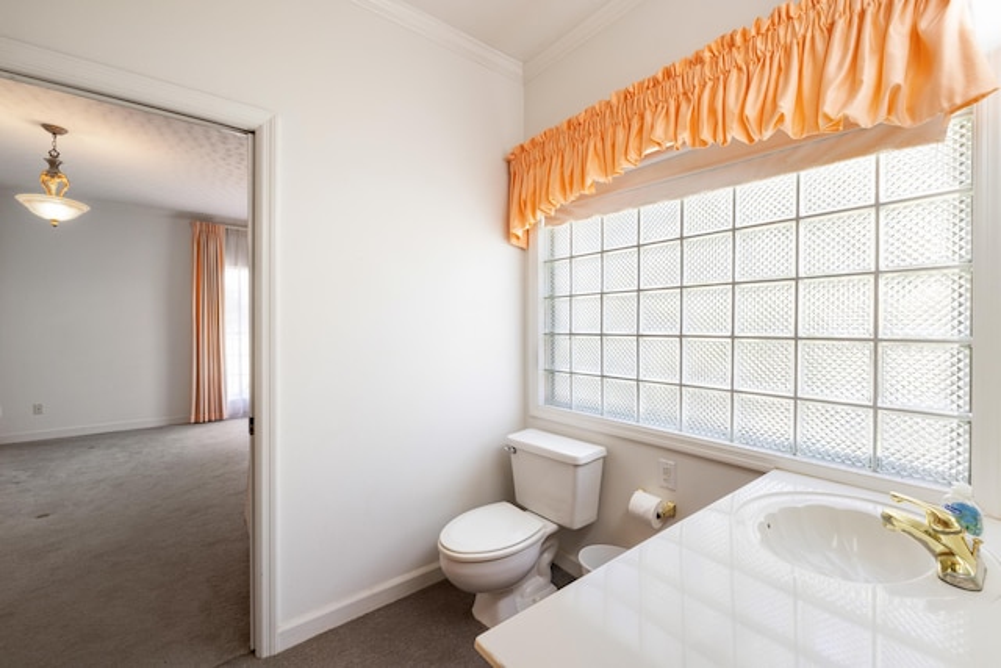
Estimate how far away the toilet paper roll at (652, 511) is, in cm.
158.6
